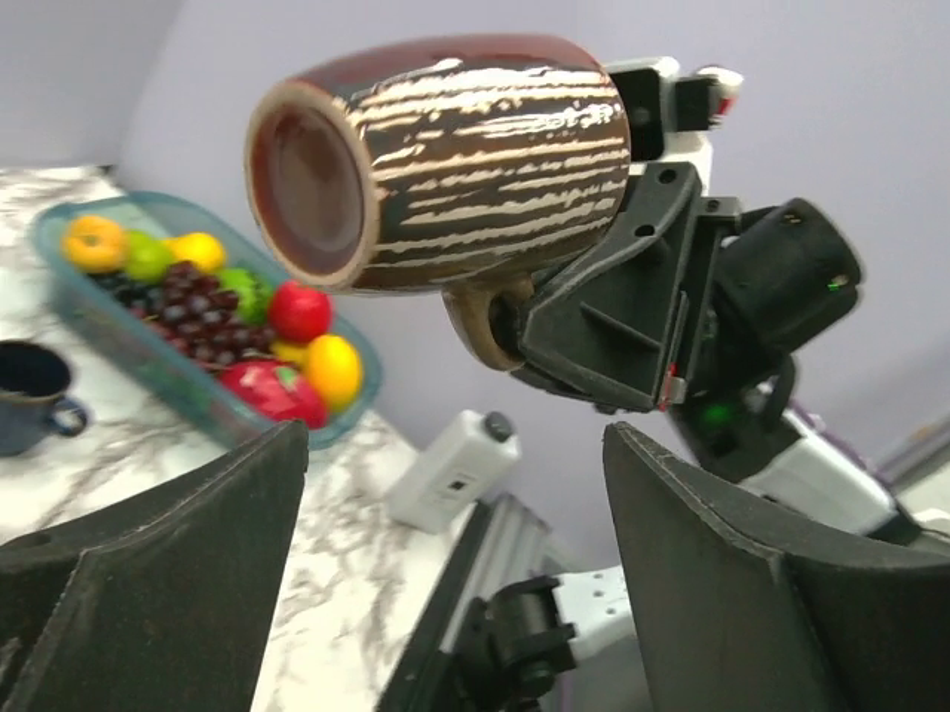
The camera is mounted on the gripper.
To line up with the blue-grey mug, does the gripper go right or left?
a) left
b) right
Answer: a)
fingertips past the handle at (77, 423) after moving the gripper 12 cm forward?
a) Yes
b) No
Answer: b)
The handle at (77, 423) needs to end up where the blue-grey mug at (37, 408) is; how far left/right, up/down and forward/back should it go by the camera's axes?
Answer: 1.3 cm to the left, then 1.4 cm up, then 2.5 cm back
